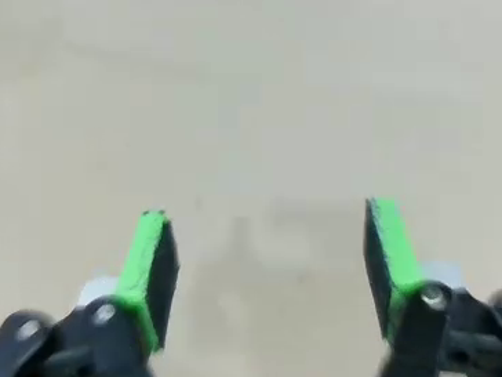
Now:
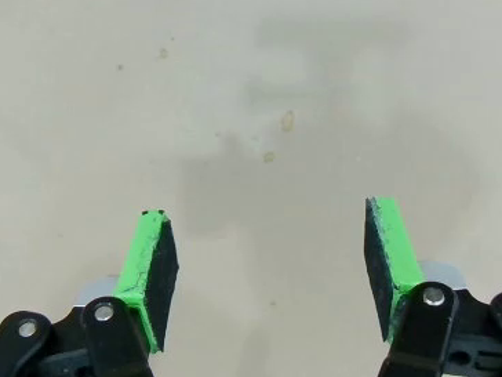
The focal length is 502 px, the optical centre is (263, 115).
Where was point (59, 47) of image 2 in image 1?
[105, 183]
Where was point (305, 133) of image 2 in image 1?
[318, 289]
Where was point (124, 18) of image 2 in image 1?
[168, 167]
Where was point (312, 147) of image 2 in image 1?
[323, 302]
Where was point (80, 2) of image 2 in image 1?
[130, 146]
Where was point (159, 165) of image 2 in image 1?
[181, 303]
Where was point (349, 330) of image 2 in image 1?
out of view
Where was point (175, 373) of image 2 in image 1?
out of view
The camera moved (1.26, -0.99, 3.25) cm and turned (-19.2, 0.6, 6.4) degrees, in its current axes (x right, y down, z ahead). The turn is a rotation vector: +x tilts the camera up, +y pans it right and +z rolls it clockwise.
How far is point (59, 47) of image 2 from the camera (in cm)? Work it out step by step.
Match in image 1: (105, 183)
Lens distortion: too large to triangulate
Depth: about 26.8 cm
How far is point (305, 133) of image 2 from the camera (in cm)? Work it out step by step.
Match in image 1: (318, 289)
Lens distortion: too large to triangulate
Depth: about 27.0 cm
